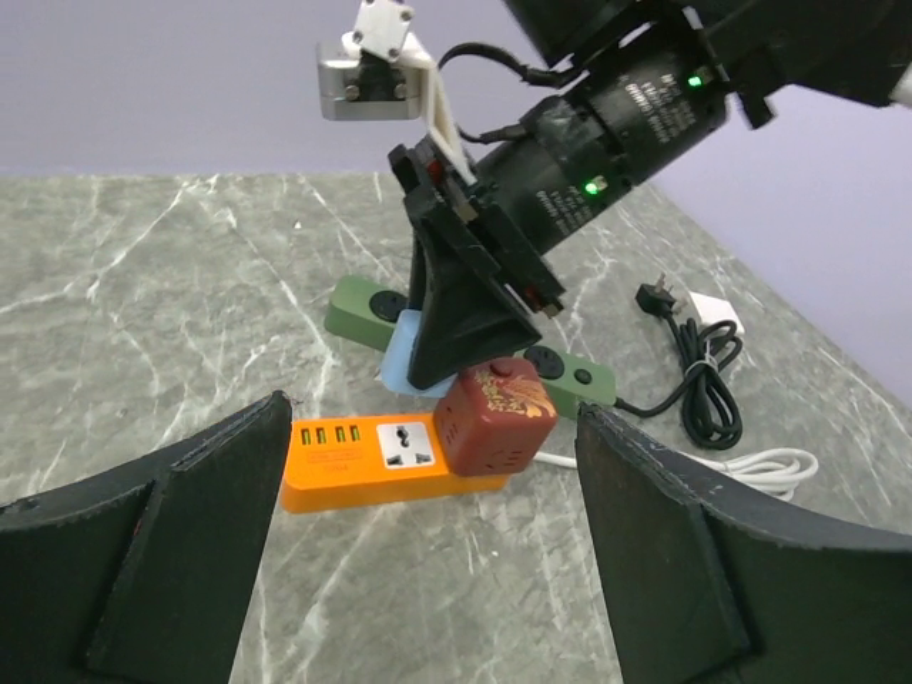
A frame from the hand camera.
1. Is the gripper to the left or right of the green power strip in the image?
left
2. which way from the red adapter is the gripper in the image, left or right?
left
